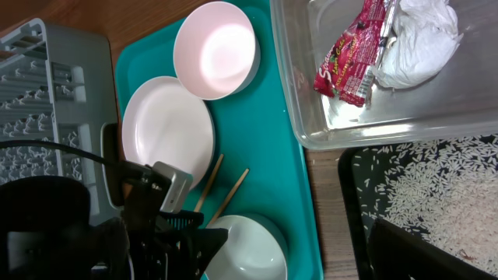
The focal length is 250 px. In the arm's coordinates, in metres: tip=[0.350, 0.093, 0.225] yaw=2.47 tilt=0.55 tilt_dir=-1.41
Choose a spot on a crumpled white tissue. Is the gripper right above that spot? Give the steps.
Crumpled white tissue: at (420, 42)
Going straight down, the gripper lands at: (327, 156)
Error right in the image ≈ 0.082 m
Error up in the image ≈ 0.112 m
Image right, in the arm's axes = (cos(yaw), sin(yaw)) = (cos(2.47), sin(2.47)) = (-0.783, 0.622)
Image up, in the arm's axes = (-sin(yaw), cos(yaw)) = (-0.622, -0.783)
Move = error right × image right + error up × image up = 0.082 × (-0.783, 0.622) + 0.112 × (-0.622, -0.783) = (-0.134, -0.037) m
Target = tip + move = (0.350, 0.093) + (-0.134, -0.037) = (0.216, 0.056) m
Length of the move = √((-0.134)² + (-0.037)²) = 0.139 m
Lined up (within 0.02 m)? 0.139 ≥ 0.02, so no
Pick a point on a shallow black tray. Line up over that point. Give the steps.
Shallow black tray: at (348, 203)
Going straight down, the gripper lands at: (327, 156)
Error right in the image ≈ 0.025 m
Error up in the image ≈ -0.053 m
Image right, in the arm's axes = (cos(yaw), sin(yaw)) = (cos(2.47), sin(2.47)) = (-0.783, 0.622)
Image up, in the arm's axes = (-sin(yaw), cos(yaw)) = (-0.622, -0.783)
Move = error right × image right + error up × image up = 0.025 × (-0.783, 0.622) + (-0.053) × (-0.622, -0.783) = (0.013, 0.057) m
Target = tip + move = (0.350, 0.093) + (0.013, 0.057) = (0.363, 0.150) m
Length of the move = √(0.013² + 0.057²) = 0.058 m
Already lined up (within 0.02 m)? 0.058 ≥ 0.02, so no
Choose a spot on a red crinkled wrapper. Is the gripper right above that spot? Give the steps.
Red crinkled wrapper: at (350, 65)
Going straight down, the gripper lands at: (327, 156)
Error right in the image ≈ 0.024 m
Error up in the image ≈ 0.101 m
Image right, in the arm's axes = (cos(yaw), sin(yaw)) = (cos(2.47), sin(2.47)) = (-0.783, 0.622)
Image up, in the arm's axes = (-sin(yaw), cos(yaw)) = (-0.622, -0.783)
Move = error right × image right + error up × image up = 0.024 × (-0.783, 0.622) + 0.101 × (-0.622, -0.783) = (-0.082, -0.064) m
Target = tip + move = (0.350, 0.093) + (-0.082, -0.064) = (0.268, 0.029) m
Length of the move = √((-0.082)² + (-0.064)²) = 0.104 m
Lined up (within 0.02 m)? 0.104 ≥ 0.02, so no
